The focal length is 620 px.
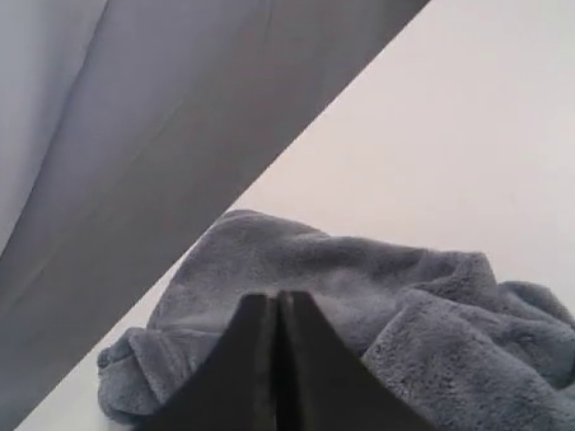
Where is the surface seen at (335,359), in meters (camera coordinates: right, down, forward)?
(0.007, 0.020, 0.090)

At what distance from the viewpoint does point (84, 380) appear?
0.543m

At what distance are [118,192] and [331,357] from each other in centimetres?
93.8

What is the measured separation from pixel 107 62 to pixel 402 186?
1.845ft

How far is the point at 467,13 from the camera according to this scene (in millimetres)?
543

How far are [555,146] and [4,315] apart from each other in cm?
84.7

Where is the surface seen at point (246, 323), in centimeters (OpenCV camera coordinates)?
(-0.7, 1.7, 10.1)

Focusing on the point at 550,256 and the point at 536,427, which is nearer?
the point at 536,427

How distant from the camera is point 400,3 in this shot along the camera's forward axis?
109.4cm

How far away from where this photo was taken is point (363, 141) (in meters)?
0.524

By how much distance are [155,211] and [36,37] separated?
341mm

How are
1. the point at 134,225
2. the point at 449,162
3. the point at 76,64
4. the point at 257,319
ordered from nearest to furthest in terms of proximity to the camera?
the point at 257,319, the point at 449,162, the point at 76,64, the point at 134,225

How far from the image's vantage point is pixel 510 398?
265mm

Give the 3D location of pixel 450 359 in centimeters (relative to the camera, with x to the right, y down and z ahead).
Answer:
(7.1, 6.2, 27.6)

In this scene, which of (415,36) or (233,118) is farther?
(233,118)

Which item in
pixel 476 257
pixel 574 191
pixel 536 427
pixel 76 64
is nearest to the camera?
pixel 536 427

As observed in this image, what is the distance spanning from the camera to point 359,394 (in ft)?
0.263

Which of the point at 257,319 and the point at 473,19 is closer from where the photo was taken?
the point at 257,319

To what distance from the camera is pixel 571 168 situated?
413 millimetres

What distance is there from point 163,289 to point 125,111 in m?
0.458

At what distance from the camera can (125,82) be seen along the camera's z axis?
0.908m

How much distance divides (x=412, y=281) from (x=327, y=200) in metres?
0.126

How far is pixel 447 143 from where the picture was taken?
1.567 feet
